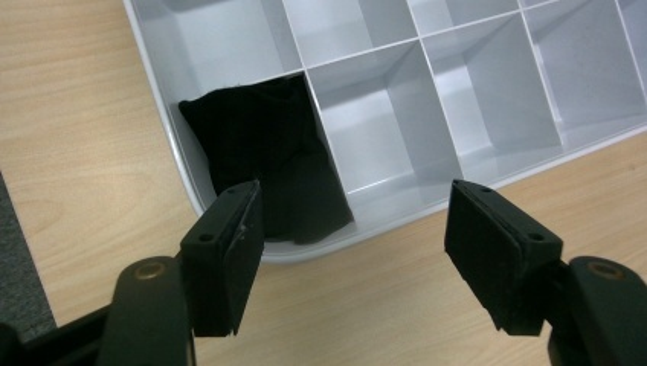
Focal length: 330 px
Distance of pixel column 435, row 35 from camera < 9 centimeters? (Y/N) N
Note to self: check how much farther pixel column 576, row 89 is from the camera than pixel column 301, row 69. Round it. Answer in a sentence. The gap is 7 centimeters.
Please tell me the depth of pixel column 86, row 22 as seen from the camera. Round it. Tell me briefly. Roughly 19 centimeters from the viewpoint.
